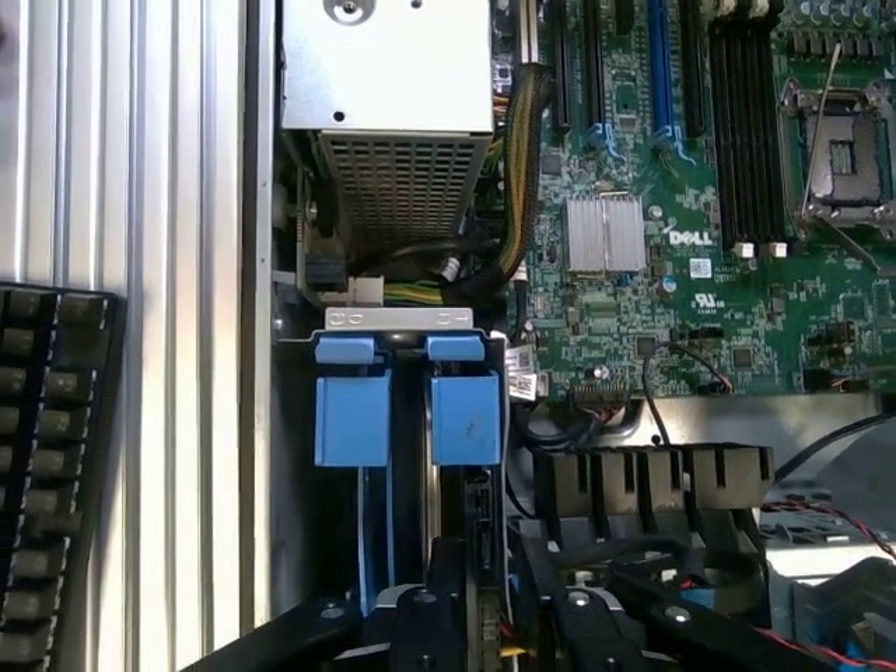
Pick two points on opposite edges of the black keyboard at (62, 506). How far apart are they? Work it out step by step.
True size: about 17.2 cm
Endpoints: (62, 290), (62, 632)
Size in the image = 632 - 290 = 342 px
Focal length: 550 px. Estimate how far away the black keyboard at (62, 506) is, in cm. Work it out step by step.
Depth = focal length * true size / size in the image = 550 * 17.2 / 342 = 27.7 cm
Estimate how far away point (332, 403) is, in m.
0.160
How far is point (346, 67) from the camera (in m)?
0.160
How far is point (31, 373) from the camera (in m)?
0.271
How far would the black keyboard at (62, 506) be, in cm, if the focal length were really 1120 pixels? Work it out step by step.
Depth = focal length * true size / size in the image = 1120 * 17.2 / 342 = 56.3 cm
